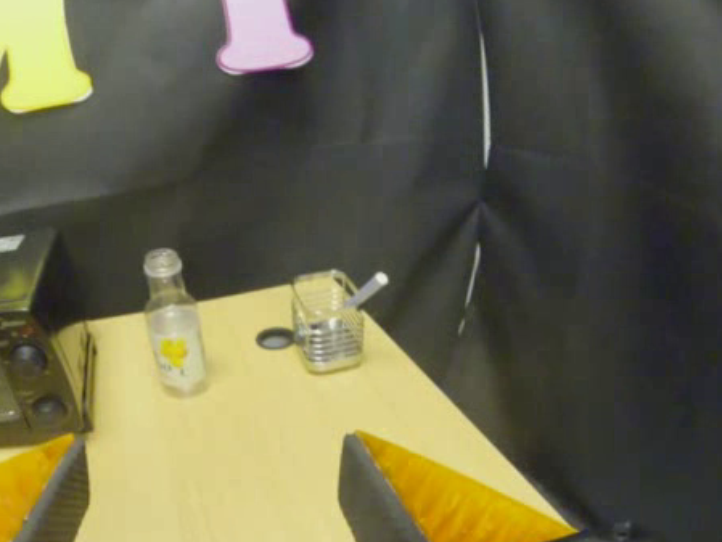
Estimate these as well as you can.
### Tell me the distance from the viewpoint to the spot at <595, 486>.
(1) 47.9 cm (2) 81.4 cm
2

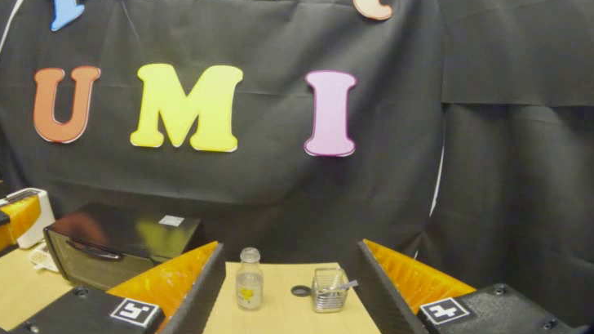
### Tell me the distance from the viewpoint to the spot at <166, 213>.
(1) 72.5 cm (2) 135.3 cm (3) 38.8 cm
1

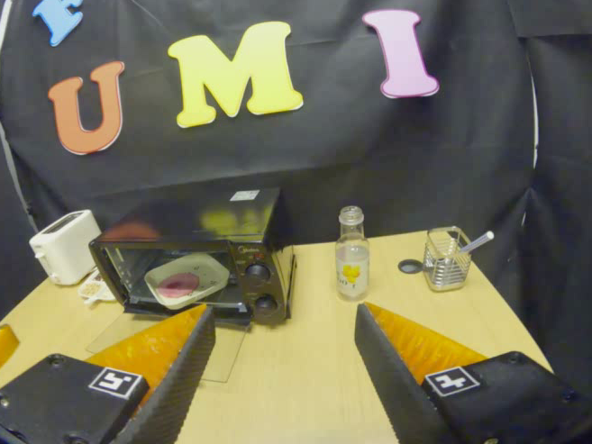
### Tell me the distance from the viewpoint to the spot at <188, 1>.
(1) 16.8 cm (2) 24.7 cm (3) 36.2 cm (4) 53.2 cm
4

